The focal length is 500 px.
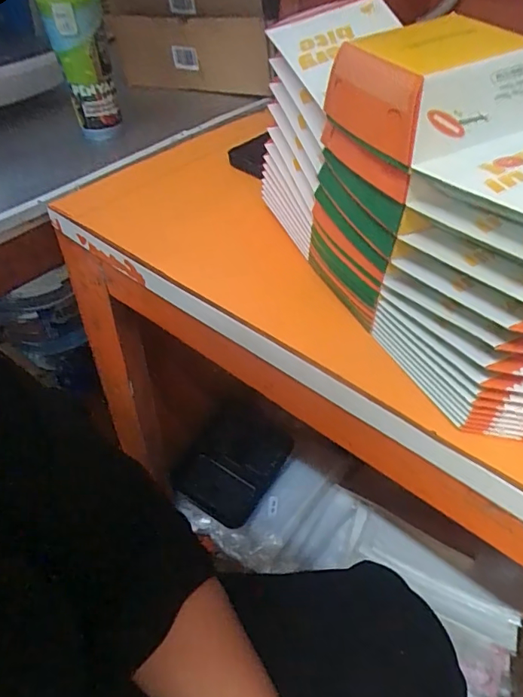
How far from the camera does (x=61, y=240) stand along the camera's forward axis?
1.821 feet

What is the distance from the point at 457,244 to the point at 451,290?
0.03 m

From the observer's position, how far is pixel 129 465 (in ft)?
1.93

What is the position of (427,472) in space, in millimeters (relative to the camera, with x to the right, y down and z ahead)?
(121, 91, 364)

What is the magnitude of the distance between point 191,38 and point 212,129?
0.22m

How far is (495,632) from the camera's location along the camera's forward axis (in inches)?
30.17

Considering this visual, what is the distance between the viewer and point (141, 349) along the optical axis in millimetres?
636

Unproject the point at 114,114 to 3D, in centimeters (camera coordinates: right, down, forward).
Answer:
(-18.1, -28.9, 63.0)

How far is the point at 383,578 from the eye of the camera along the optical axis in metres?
0.50

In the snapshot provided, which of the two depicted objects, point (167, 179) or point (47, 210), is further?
point (167, 179)

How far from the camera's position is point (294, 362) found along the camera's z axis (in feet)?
1.33

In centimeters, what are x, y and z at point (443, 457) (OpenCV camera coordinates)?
(12.7, 7.6, 34.7)

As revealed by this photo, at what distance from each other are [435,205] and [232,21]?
543mm

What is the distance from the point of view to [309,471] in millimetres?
965

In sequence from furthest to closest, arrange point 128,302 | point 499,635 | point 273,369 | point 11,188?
point 499,635
point 11,188
point 128,302
point 273,369

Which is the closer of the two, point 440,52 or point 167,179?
point 440,52

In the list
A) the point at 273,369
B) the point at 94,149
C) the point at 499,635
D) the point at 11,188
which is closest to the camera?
the point at 273,369

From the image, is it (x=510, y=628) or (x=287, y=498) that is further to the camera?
(x=287, y=498)

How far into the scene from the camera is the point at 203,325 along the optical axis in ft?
1.51

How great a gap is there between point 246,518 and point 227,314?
1.975 ft

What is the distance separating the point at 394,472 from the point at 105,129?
0.55m

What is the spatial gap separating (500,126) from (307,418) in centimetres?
25.8

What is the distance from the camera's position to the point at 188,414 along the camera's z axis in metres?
0.95
